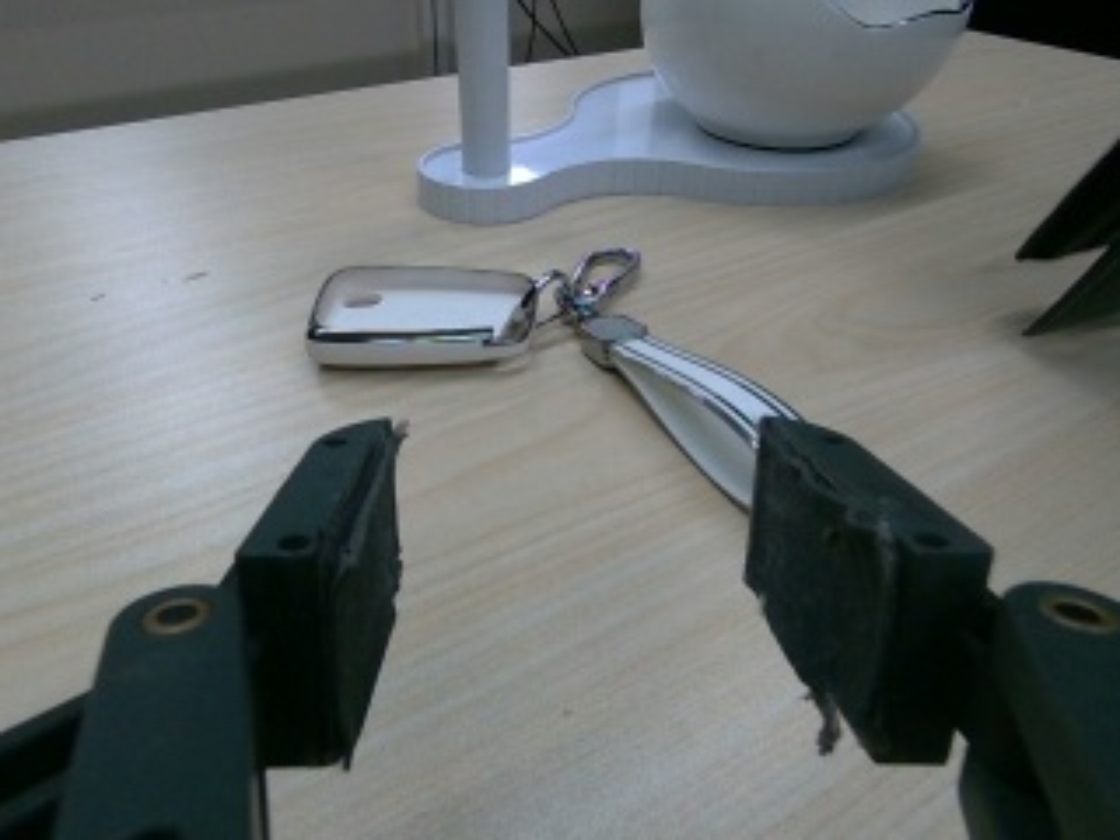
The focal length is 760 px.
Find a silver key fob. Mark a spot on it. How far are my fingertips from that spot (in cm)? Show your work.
Where the fingertips would meet: at (583, 463), depth ≈ 11.2 cm
Silver key fob: at (397, 316), depth ≈ 22.5 cm
Ahead = object depth - fingertip depth = 22.5 - 11.2 = 11.3 cm
Right of the fingertips ≈ -4.4 cm
Down from the fingertips ≈ -3.7 cm
Total distance = √(ahead² + right² + down²) = √(11.3² + (-4.4)² + (-3.7)²) = 12.7 cm
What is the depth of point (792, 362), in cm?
22.7
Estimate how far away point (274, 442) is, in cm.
20.0
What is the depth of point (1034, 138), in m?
0.38
